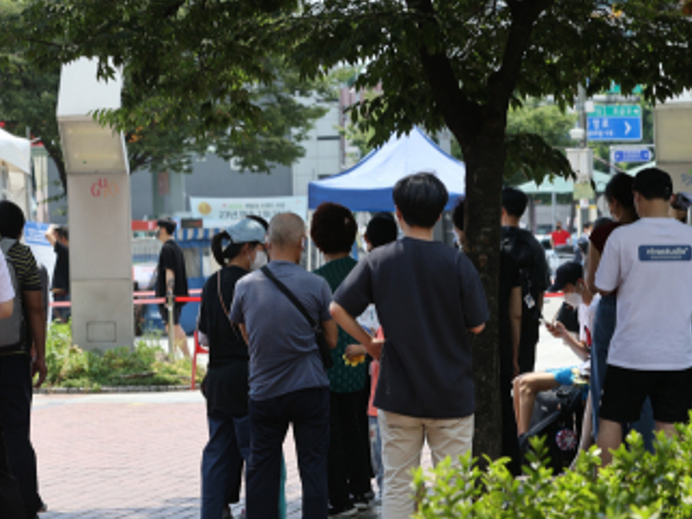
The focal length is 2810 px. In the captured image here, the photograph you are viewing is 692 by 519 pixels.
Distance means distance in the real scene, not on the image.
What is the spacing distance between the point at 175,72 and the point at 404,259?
17.1 feet

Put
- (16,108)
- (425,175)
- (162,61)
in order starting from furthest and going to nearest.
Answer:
(16,108), (162,61), (425,175)

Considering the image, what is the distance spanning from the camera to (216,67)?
54.6 feet

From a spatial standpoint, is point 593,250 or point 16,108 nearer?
point 593,250

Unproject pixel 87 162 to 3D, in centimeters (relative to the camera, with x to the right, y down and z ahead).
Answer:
(-334, -125, 3626)

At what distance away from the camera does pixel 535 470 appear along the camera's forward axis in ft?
26.4

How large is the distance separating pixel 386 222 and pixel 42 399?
16.6 m

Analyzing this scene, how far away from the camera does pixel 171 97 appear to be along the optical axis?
17227mm

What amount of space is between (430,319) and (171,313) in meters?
23.9

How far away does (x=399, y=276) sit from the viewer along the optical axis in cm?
1194

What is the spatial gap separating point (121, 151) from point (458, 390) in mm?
24581

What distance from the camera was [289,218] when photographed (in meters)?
13.3

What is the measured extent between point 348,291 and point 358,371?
3.68m

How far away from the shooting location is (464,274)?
1190cm

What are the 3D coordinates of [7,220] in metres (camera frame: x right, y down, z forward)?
(-1.89, -0.22, 15.64)

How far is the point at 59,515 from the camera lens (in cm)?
1713

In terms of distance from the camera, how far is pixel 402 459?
12121 millimetres

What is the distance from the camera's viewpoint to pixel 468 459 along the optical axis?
25.4ft

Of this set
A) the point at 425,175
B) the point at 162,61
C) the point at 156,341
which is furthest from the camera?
the point at 156,341

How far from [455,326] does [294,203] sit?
51.4 metres

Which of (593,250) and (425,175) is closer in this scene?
(425,175)

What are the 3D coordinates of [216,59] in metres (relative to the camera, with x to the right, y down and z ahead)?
(-0.76, -1.18, 16.50)

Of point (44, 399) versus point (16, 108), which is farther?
point (16, 108)
